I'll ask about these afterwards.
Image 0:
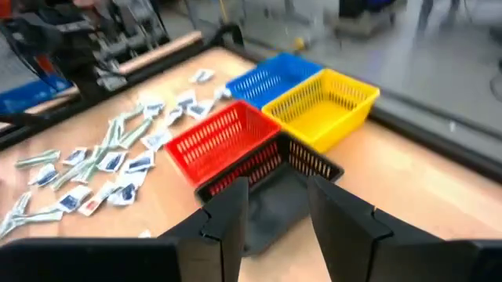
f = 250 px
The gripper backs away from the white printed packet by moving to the right.
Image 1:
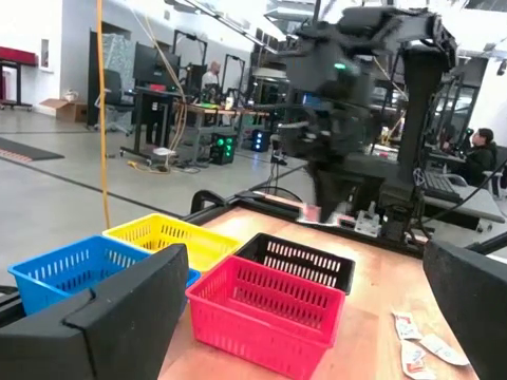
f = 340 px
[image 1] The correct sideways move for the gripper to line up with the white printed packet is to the right.
